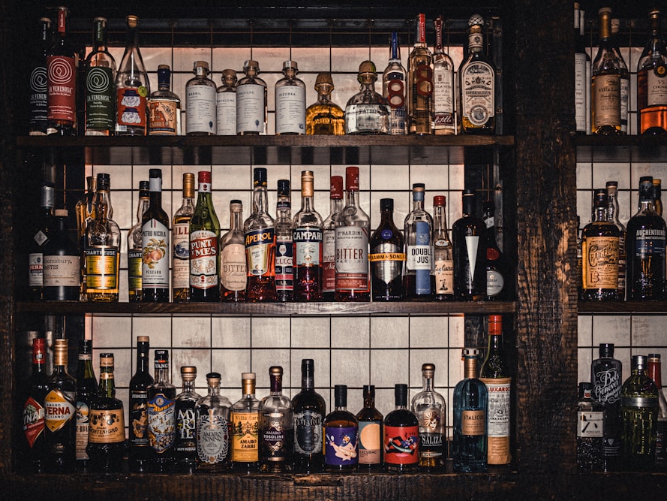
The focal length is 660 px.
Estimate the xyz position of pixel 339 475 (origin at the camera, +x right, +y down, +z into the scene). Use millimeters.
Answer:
(15, 560, 1650)

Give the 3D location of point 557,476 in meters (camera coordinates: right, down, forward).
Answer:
(0.56, 0.57, 1.66)

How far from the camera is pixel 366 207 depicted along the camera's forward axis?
2096mm

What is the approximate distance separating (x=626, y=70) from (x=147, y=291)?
1551 millimetres

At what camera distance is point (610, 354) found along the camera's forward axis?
186cm

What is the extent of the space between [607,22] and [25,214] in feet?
5.56

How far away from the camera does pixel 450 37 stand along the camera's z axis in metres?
2.10

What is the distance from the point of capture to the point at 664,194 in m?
2.10

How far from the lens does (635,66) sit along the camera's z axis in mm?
2125

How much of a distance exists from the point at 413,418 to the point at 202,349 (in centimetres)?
72

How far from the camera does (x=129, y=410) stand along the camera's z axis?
194 centimetres

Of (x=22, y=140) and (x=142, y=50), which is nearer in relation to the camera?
(x=22, y=140)

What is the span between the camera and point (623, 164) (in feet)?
6.88

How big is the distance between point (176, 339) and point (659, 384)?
4.71 feet

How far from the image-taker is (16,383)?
67.4 inches

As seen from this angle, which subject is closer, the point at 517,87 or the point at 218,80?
the point at 517,87

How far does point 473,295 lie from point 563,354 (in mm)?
284

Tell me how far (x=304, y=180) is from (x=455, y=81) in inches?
24.7

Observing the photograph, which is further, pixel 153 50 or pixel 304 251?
pixel 153 50

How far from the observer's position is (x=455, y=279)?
186cm

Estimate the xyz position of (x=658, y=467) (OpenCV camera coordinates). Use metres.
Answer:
(0.85, 0.57, 1.72)
